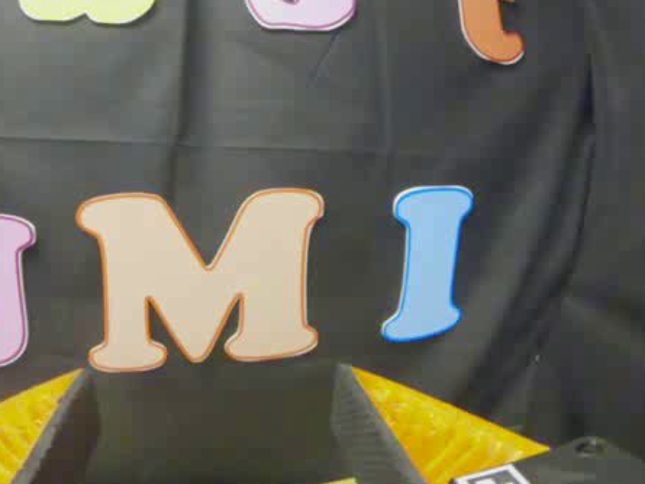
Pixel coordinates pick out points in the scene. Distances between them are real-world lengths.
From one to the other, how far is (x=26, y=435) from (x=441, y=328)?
780mm

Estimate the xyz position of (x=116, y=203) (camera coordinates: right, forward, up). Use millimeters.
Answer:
(-273, 590, 56)

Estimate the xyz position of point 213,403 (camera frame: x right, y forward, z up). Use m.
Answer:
(-0.154, 0.681, -0.289)

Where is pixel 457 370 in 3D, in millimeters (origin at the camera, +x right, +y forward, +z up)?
(259, 839, -276)

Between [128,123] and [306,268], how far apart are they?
1.157 feet

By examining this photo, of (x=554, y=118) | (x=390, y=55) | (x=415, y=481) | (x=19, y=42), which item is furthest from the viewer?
(x=554, y=118)

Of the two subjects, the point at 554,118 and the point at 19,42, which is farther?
the point at 554,118

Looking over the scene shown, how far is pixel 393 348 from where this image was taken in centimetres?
78.1

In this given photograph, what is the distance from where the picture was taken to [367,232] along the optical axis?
73.2 cm

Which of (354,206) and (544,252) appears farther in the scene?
(544,252)

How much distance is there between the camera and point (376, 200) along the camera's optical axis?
73.3cm

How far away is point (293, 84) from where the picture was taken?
2.233 ft

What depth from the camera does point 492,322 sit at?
0.843m

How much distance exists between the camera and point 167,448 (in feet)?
2.196

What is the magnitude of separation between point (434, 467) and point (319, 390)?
0.682 m

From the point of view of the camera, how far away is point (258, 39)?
2.176 ft

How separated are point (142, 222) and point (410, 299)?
1.461ft

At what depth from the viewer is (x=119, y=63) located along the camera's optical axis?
59.8cm

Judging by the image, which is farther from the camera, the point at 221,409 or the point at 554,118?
the point at 554,118

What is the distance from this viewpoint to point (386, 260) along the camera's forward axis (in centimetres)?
74.9

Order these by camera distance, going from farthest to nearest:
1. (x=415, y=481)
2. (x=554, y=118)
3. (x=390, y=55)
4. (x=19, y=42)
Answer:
(x=554, y=118) > (x=390, y=55) > (x=19, y=42) > (x=415, y=481)

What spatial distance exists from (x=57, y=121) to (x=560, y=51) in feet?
3.287

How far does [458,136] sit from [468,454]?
761 mm
